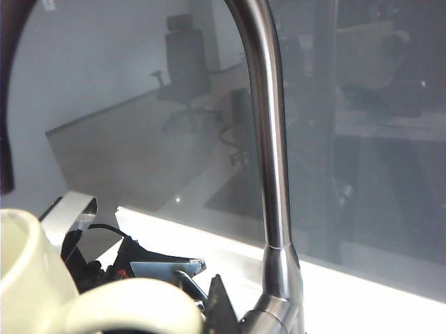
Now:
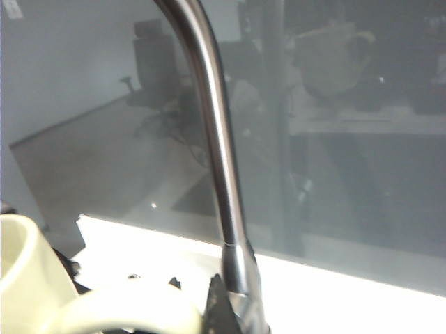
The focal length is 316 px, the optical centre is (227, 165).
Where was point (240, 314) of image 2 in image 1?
[282, 319]
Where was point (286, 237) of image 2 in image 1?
[327, 243]
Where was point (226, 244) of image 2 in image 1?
[270, 247]
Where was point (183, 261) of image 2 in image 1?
[218, 258]
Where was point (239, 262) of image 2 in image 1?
[283, 267]
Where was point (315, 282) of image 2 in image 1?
[355, 290]
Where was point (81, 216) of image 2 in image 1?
[119, 208]
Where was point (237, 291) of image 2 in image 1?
[280, 295]
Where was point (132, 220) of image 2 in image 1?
[169, 214]
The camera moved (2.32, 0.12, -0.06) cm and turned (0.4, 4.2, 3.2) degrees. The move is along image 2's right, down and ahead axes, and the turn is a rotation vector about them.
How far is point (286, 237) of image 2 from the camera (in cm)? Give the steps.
Match in image 1: (327, 243)
Lens distortion: small
Without the rotation = (327, 243) rotated by (-0.4, -4.2, -3.2) degrees = (306, 239)
Disparity in x = 306 - 286 = 20 px
Pixels from centre = 306 - 227 = 79 px
Depth = (focal length × move right - pixels from centre × move ahead) / disparity = (316 × 2.32 - 79 × (-0.06)) / 20 = (733.12 - (-4.74)) / 20 = 737.86 / 20 = 36.9 cm
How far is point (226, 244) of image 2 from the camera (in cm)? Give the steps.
Match in image 1: (270, 247)
Lens distortion: small
Without the rotation = (270, 247) rotated by (-0.4, -4.2, -3.2) degrees = (251, 247)
Disparity in x = 251 - 226 = 25 px
Pixels from centre = 251 - 227 = 24 px
Depth = (focal length × move right - pixels from centre × move ahead) / disparity = (316 × 2.32 - 24 × (-0.06)) / 25 = (733.12 - (-1.44)) / 25 = 734.56 / 25 = 29.4 cm
